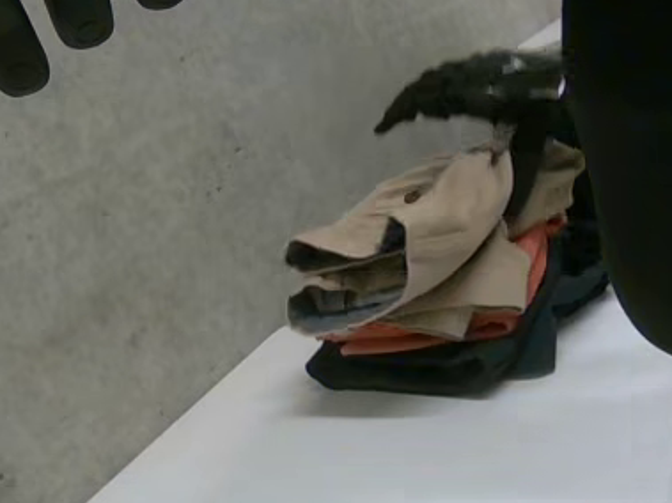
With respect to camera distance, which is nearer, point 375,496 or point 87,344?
point 375,496

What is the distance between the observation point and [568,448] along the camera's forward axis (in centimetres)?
45.8

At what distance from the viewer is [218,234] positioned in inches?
36.08

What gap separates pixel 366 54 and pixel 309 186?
35.3 cm

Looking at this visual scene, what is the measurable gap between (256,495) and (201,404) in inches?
10.61

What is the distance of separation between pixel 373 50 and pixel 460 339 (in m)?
0.892

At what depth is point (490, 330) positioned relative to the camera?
0.560 meters

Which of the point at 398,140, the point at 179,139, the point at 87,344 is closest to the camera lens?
the point at 87,344

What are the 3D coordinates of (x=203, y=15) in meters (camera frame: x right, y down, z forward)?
(-0.188, -0.334, 0.971)

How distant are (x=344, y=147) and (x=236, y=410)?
0.574m

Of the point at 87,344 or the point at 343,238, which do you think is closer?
the point at 343,238

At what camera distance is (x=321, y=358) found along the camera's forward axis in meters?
0.674

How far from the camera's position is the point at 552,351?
55.5cm

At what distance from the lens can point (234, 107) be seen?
38.81 inches

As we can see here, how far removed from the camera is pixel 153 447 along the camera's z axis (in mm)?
755

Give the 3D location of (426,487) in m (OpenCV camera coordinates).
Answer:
(0.061, 0.162, 0.479)

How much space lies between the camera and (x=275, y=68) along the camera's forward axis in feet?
3.535

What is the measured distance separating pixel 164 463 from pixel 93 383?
0.116m

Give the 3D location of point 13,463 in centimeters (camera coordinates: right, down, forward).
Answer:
(-30.7, 20.2, 64.3)

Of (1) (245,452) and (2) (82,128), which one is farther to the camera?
(2) (82,128)

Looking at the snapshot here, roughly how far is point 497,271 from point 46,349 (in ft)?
1.479

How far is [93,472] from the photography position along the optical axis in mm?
706

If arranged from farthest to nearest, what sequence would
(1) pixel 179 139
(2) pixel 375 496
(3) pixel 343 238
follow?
(1) pixel 179 139 > (3) pixel 343 238 > (2) pixel 375 496
